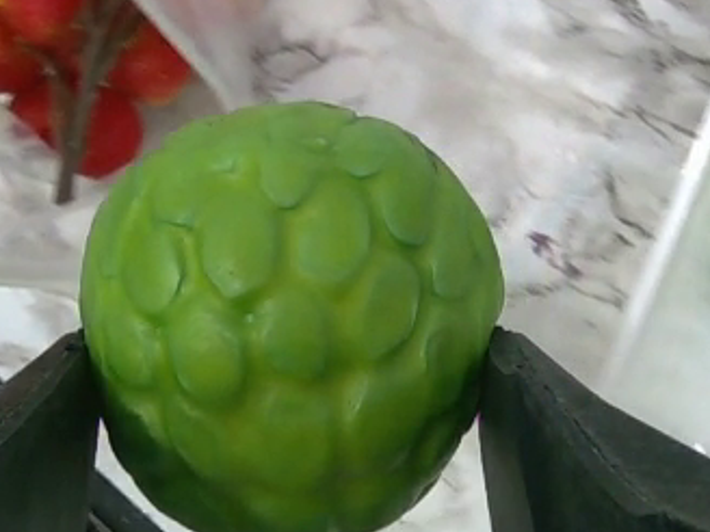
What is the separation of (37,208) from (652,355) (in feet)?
0.96

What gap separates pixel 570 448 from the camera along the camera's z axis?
0.299 feet

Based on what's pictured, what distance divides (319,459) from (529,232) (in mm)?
238

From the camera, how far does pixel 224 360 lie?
0.12 m

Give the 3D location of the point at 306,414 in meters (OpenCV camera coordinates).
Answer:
(-0.007, 0.021, 0.119)

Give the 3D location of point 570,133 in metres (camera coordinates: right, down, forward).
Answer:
(0.085, -0.053, 0.336)

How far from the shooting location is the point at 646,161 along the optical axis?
32.7 centimetres

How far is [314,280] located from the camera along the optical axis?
119mm

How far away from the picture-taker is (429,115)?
35.4 cm

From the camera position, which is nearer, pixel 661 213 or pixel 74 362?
pixel 74 362

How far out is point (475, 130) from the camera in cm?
34.8

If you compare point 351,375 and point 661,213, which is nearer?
point 351,375

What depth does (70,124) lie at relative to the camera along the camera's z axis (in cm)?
32.0

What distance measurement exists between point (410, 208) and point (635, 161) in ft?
0.74

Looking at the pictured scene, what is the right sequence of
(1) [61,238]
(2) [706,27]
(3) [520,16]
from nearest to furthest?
(2) [706,27], (3) [520,16], (1) [61,238]

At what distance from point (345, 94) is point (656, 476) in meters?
0.30

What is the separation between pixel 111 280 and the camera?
12.8 centimetres
